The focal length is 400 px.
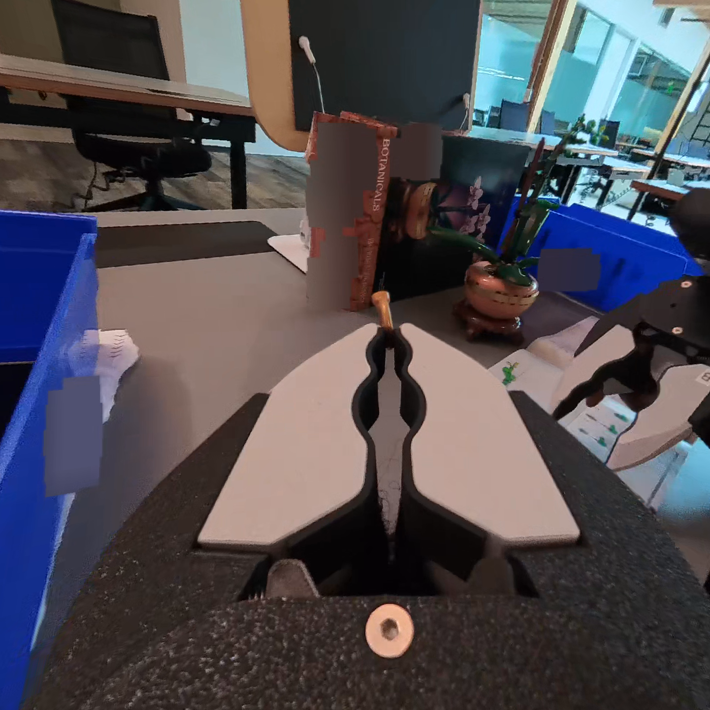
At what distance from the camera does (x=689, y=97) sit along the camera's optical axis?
5.915 feet

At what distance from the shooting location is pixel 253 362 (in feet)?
1.174

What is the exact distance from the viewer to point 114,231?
0.559 metres

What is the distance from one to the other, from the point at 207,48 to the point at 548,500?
5.082m

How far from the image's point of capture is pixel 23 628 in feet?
0.519

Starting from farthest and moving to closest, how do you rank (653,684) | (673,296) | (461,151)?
(461,151), (673,296), (653,684)

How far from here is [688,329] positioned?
0.811ft

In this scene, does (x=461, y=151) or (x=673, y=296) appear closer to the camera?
(x=673, y=296)

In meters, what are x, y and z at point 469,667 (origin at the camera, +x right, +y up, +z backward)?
(0.014, -0.037, -0.045)

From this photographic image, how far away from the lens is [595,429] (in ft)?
1.094

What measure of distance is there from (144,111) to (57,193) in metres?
1.444

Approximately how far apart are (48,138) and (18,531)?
500.6 cm

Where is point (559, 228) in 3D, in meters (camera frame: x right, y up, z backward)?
(0.303, 0.186, -0.556)

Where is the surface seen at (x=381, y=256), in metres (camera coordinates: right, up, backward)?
(0.034, 0.110, -0.442)

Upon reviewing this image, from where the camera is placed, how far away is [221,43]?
398.6cm

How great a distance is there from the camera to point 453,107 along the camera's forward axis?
21.56 inches

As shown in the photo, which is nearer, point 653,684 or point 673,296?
point 653,684

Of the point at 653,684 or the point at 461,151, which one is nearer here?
the point at 653,684

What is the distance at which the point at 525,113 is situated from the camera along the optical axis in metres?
3.741

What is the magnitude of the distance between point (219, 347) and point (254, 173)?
13.596 feet

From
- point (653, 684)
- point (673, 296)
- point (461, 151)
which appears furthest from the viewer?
point (461, 151)

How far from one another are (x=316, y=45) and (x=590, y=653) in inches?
20.69

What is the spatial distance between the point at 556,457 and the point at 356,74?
51.1 cm
